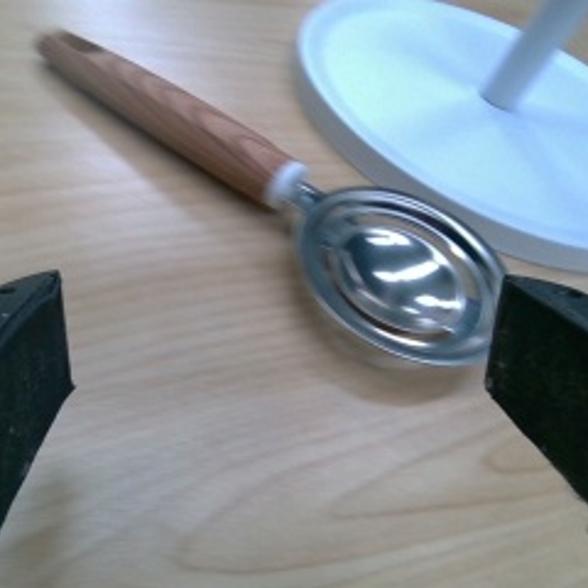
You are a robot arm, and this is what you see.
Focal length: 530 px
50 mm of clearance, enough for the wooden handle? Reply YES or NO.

YES

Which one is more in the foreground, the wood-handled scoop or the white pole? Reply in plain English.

It looks like the wood-handled scoop is nearer.

